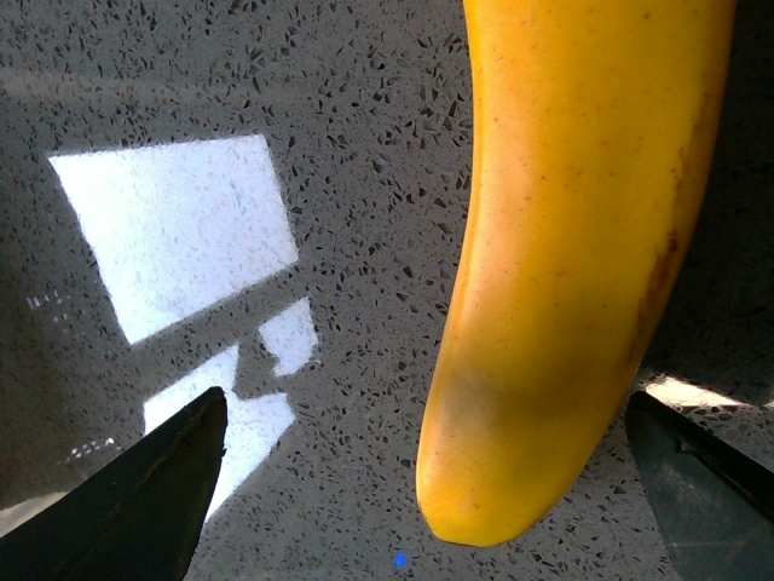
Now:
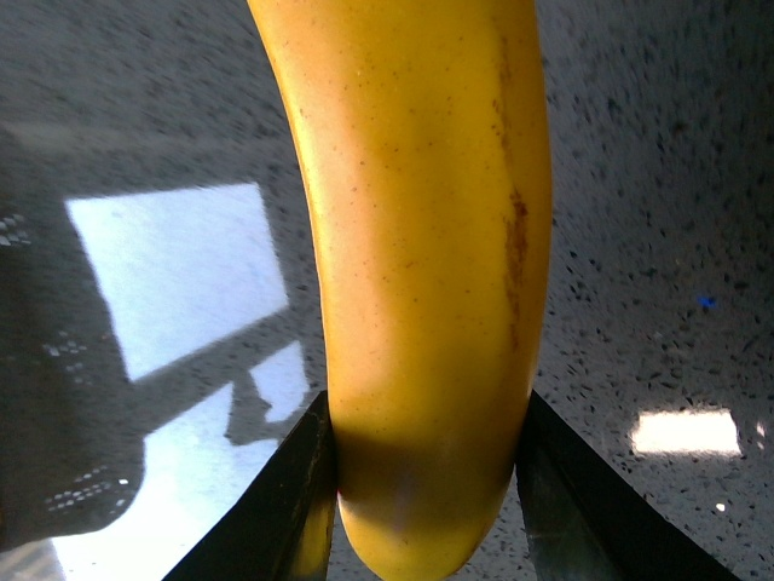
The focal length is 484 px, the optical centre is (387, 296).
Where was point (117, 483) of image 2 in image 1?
[105, 442]
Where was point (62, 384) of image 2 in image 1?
[34, 335]
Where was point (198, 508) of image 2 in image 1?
hidden
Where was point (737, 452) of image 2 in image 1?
out of view
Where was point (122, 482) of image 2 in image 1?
[109, 441]
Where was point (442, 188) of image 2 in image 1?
moved
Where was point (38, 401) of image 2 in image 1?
[12, 354]
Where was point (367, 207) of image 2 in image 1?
moved
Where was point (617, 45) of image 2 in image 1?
out of view
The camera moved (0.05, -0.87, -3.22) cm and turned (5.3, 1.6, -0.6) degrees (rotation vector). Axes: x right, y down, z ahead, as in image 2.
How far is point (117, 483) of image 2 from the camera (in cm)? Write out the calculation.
Same point in image 1: (105, 442)
Lens distortion: small
Without the rotation = (105, 442) rotated by (-5.3, -1.6, 0.6) degrees = (75, 492)
Shift in x = 75 − 117 = -42 px
Pixels from centre = 75 − 387 = -312 px
Depth = (focal length × move right − pixels from centre × move ahead) / shift = (484 × 0.05 − (-312) × (-3.22)) / (-42) = (24.2 − 1004.64) / (-42) = -980.44 / (-42) = 23.3 cm
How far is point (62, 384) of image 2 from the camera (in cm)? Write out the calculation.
Same point in image 1: (34, 335)
Lens distortion: small
Without the rotation = (34, 335) rotated by (-5.3, -1.6, 0.6) degrees = (8, 378)
Shift in x = 8 − 62 = -54 px
Pixels from centre = 8 − 387 = -379 px
Depth = (focal length × move right − pixels from centre × move ahead) / shift = (484 × 0.05 − (-379) × (-3.22)) / (-54) = (24.2 − 1220.38) / (-54) = -1196.18 / (-54) = 22.2 cm
